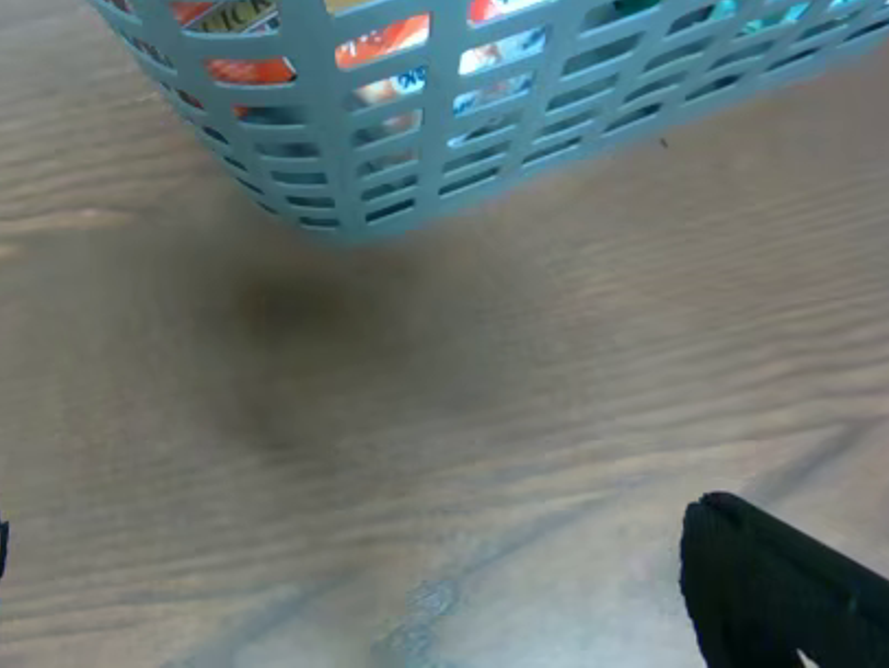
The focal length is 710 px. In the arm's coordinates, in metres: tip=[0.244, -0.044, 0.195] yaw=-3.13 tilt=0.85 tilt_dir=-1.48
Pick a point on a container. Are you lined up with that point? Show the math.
Container: pixel (513, 88)
Spot straight below the gripper: (380, 555)
Error right in the image ≈ 0.048 m
Error up in the image ≈ 0.137 m
Image right, in the arm's axes = (cos(yaw), sin(yaw)) = (cos(-3.13), sin(-3.13)) = (-1.000, -0.012)
Image up, in the arm's axes = (-sin(yaw), cos(yaw)) = (0.012, -1.000)
Move = error right × image right + error up × image up = 0.048 × (-1.000, -0.012) + 0.137 × (0.012, -1.000) = (-0.046, -0.138) m
Goal = tip + move = (0.244, -0.044) + (-0.046, -0.138) = (0.198, -0.182) m
Length of the move = √((-0.046)² + (-0.138)²) = 0.145 m
Lined up (within 0.02 m)? 0.145 ≥ 0.02, so no
